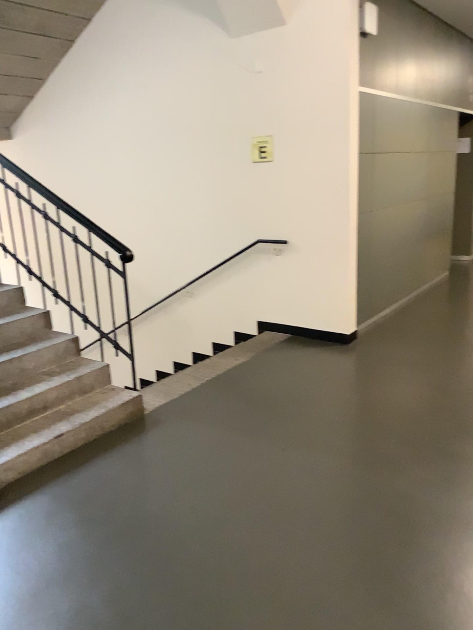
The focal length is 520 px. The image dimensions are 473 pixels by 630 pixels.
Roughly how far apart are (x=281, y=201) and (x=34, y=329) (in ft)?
7.54

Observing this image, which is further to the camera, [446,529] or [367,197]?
[367,197]

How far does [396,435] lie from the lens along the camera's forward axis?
9.69ft

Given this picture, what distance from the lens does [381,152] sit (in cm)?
497

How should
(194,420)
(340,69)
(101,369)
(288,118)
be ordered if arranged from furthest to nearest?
(288,118) > (340,69) > (101,369) > (194,420)

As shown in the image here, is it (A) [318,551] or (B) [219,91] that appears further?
(B) [219,91]

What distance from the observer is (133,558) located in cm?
209

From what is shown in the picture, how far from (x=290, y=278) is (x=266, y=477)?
242cm

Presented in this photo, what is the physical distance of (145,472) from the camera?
8.86ft

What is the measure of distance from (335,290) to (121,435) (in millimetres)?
2259

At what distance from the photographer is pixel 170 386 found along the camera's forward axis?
3.78 meters

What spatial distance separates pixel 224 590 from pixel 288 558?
0.95 feet

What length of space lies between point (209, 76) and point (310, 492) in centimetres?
381

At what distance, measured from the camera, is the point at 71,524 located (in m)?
2.32

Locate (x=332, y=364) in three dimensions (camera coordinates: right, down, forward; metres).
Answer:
(0.76, 0.44, 4.09)

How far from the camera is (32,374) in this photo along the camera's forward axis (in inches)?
130

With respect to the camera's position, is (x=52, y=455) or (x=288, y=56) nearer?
(x=52, y=455)

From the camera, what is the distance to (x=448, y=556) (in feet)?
6.67

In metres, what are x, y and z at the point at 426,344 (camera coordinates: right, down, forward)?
(1.60, 0.31, 4.38)

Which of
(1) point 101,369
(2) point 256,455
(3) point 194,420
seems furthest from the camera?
(1) point 101,369

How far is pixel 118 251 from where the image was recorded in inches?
128

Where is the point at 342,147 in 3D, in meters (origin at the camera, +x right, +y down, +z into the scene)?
(0.85, -1.28, 4.17)

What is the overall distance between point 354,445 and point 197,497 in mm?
939
